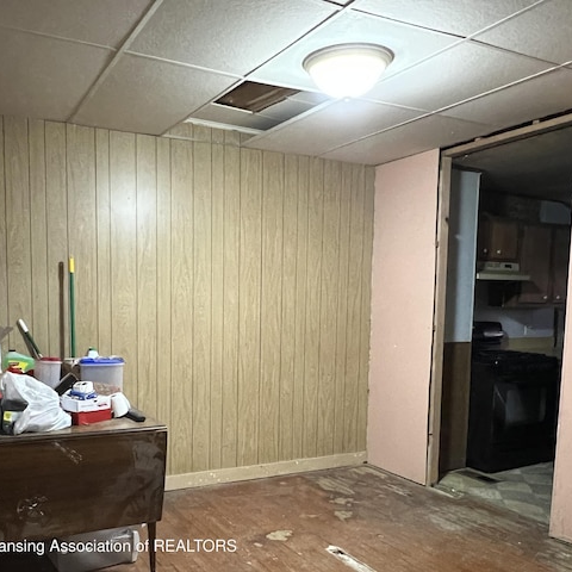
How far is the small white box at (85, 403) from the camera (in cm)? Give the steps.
Edges: (60, 402), (111, 402)
Real size ≈ 22.1 cm
Size in pixels = 111 − 60 = 51 px
Focal length ≈ 530 px
Distance = focal length × real size / size in pixels = 530 × 22.1 / 51 = 229.7 cm
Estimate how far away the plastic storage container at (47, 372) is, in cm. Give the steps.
Edges: (51, 357), (51, 388)
Real size ≈ 15.5 cm
Size in pixels = 388 − 357 = 31 px
Distance = focal length × real size / size in pixels = 530 × 15.5 / 31 = 265.0 cm
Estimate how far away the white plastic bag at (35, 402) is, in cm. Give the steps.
Edges: (2, 375), (70, 426)
Real size ≈ 34.4 cm
Size in pixels = √((70 − 2)² + (426 − 375)²) = 85 px
Distance = focal length × real size / size in pixels = 530 × 34.4 / 85 = 214.5 cm
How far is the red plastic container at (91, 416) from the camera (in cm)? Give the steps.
Edges: (71, 419), (112, 415)
Real size ≈ 17.7 cm
Size in pixels = √((112 − 71)² + (419 − 415)²) = 41 px
Distance = focal length × real size / size in pixels = 530 × 17.7 / 41 = 228.8 cm
